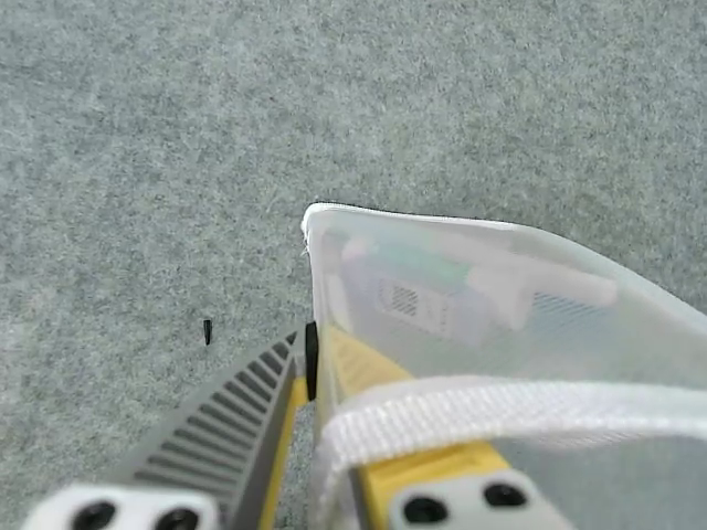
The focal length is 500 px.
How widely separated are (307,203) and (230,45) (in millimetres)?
90

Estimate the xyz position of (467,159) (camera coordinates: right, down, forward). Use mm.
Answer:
(68, -62, 290)

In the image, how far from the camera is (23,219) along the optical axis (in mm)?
233

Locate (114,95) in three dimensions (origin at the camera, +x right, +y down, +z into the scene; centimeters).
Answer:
(-11.6, -8.3, 24.5)

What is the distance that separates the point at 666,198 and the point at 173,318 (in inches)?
12.20

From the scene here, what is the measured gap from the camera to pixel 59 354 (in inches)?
9.24

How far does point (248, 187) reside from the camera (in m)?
0.26

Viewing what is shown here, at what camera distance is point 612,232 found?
31.3cm

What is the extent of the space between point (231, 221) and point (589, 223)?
8.47 inches

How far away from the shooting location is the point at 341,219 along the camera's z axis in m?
0.27

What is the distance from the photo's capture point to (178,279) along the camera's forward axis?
0.25 m

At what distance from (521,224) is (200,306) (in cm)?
18.9

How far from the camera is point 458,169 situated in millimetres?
289

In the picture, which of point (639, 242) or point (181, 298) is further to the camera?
point (639, 242)

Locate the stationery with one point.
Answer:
(425, 298)

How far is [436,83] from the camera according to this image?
11.28 inches

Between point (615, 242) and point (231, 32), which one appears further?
point (615, 242)
